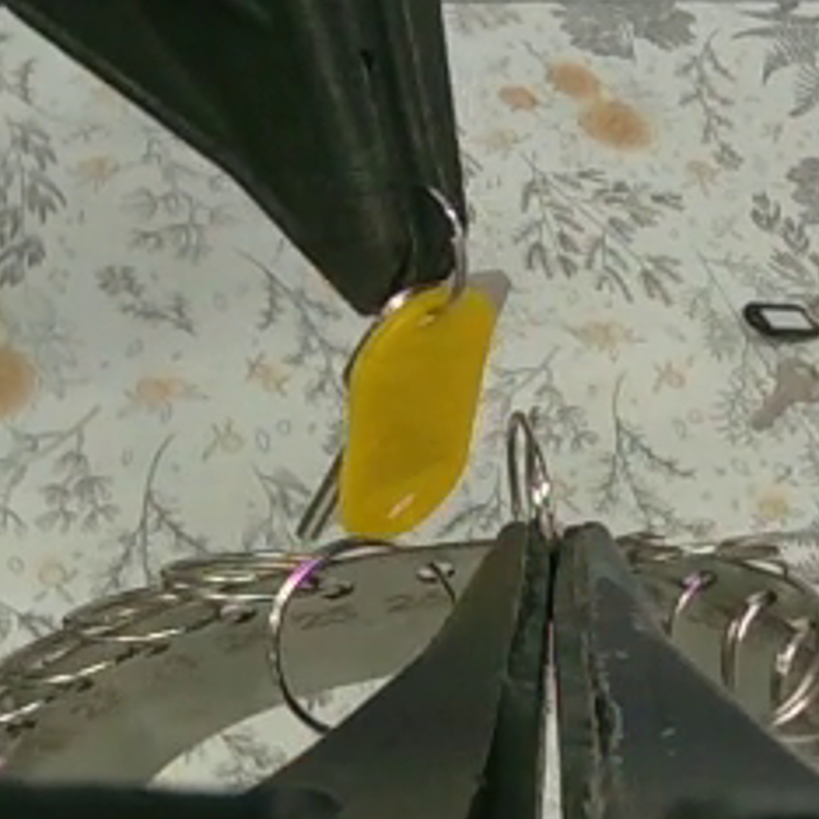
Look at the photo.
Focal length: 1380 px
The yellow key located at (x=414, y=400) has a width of 0.7in.
